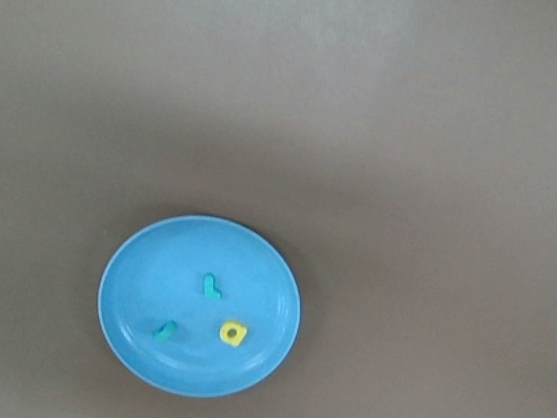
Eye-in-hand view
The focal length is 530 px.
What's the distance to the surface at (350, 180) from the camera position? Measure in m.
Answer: 0.518 metres.
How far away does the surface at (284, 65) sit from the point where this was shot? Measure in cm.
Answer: 48.8 centimetres.
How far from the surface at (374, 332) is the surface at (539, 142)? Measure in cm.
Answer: 25.4 centimetres.
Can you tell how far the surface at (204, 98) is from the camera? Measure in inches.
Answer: 19.5 inches.
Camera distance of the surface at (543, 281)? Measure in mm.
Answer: 550 millimetres.
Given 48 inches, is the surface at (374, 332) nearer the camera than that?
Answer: Yep.
